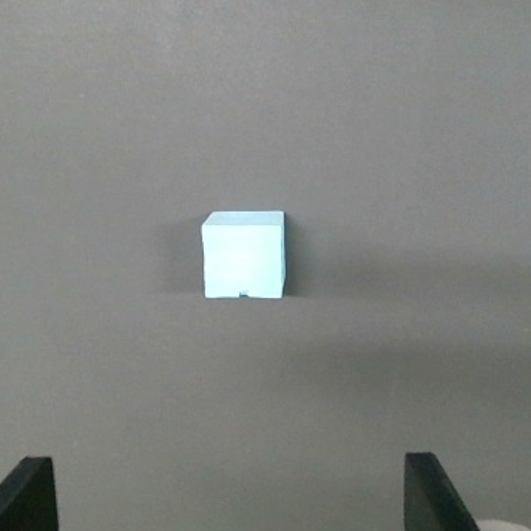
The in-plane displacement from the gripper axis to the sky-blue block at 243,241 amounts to 0.4 inches to the left and 2.2 inches up.
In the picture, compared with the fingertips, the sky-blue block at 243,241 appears higher.
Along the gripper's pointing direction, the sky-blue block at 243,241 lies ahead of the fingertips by 11.8 inches.
